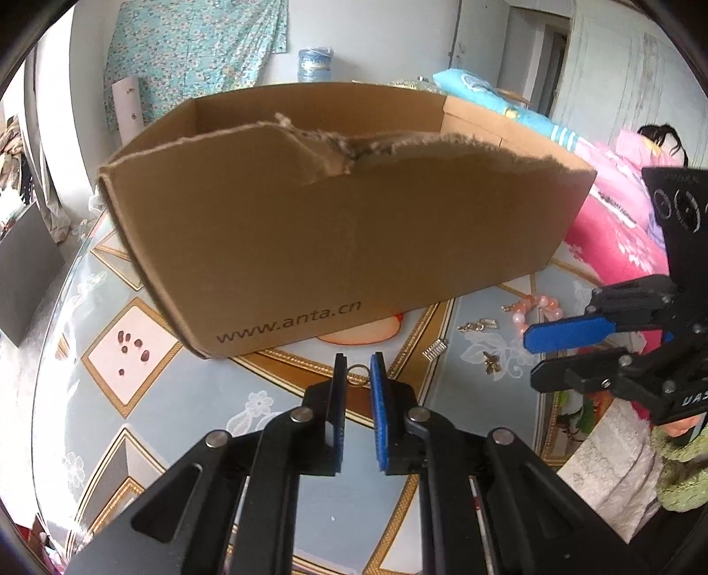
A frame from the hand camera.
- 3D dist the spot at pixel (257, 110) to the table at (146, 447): 290 mm.
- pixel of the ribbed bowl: Not found.
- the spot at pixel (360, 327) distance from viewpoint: 159 mm.
